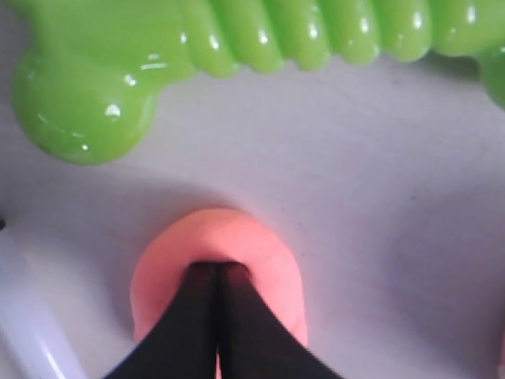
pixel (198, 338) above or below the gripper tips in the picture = below
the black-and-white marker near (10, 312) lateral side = left
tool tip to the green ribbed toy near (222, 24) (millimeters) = 70
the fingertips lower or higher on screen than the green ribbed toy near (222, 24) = lower
